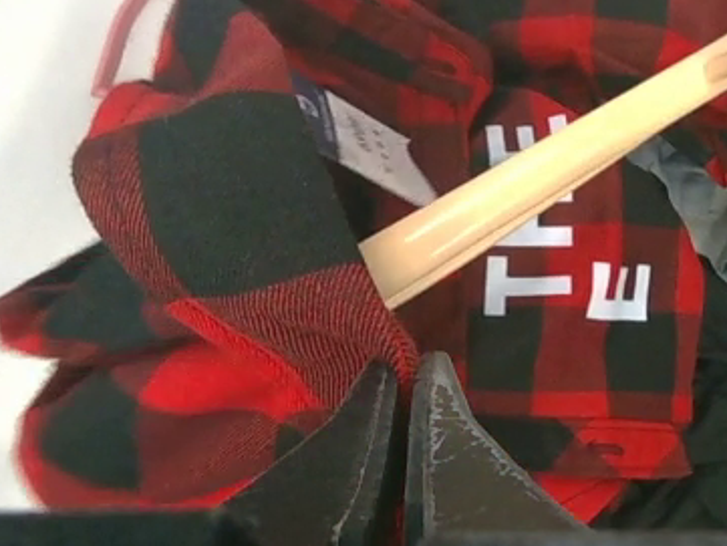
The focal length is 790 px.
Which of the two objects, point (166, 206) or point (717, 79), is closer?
point (166, 206)

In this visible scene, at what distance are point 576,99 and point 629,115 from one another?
0.207 meters

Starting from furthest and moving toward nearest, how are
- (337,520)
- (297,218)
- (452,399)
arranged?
(297,218)
(452,399)
(337,520)

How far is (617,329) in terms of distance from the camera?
33.6 centimetres

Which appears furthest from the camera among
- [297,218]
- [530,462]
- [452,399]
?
[530,462]

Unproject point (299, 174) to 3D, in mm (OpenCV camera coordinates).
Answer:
(-12, -19, 154)

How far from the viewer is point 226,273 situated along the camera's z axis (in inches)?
5.91

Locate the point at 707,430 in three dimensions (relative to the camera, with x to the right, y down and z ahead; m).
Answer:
(0.185, 0.085, 0.405)

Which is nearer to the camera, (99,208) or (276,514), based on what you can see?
(276,514)

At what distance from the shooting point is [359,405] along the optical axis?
0.113 metres

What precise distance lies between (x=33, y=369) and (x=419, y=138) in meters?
0.284

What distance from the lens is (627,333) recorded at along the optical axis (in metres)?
0.337

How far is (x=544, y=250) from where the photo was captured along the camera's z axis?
1.101ft

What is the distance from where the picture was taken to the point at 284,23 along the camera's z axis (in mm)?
306

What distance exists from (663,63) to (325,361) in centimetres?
29.0

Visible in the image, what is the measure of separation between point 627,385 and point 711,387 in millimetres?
115

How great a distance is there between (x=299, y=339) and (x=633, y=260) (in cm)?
23.3

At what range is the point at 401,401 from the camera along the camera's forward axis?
11.9 centimetres

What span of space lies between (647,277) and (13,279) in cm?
35.1

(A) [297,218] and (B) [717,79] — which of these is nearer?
(A) [297,218]

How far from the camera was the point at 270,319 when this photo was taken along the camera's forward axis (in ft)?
0.484

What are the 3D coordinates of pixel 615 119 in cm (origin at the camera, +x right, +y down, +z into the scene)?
(5.8, -3.5, 17.5)

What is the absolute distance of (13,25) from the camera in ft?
1.526
